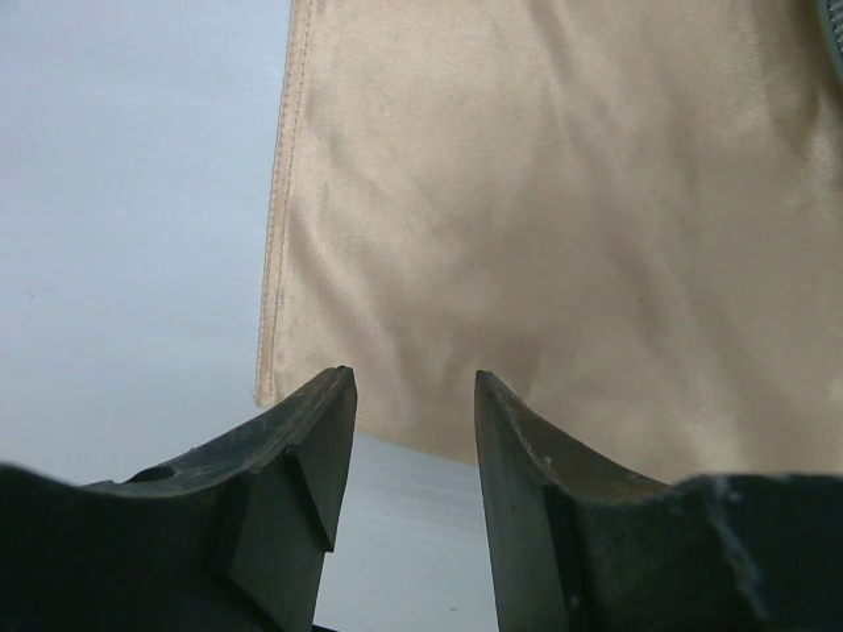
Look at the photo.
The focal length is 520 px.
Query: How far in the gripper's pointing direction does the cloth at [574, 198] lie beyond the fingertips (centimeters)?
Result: Something like 6.2 cm.
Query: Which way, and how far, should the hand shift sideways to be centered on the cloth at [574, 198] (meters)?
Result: Estimate: 0.054 m right.
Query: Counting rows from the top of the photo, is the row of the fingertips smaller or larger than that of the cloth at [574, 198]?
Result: The row number is larger for the fingertips.
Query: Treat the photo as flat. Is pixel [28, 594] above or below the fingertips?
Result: In the photo, pixel [28, 594] is below the fingertips.
